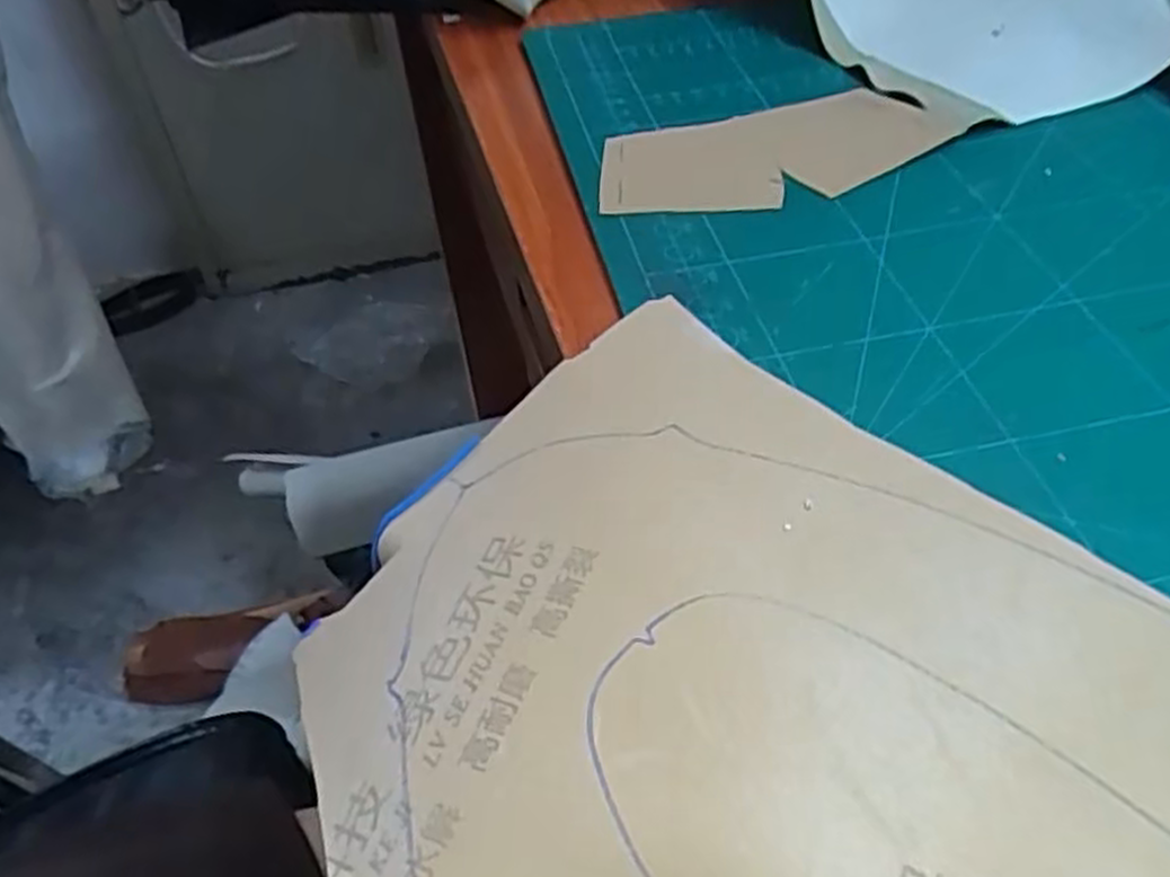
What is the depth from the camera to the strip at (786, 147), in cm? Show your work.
Edges: (598, 195), (976, 120)
Actual span across the line of sight ~ 15.4 cm
Apparent span = sqrt((976 - 598)**2 + (195 - 120)**2) = 385 px
Focal length ~ 900 px
Depth = focal length * actual span / apparent span = 900 * 15.4 / 385 = 36.0 cm
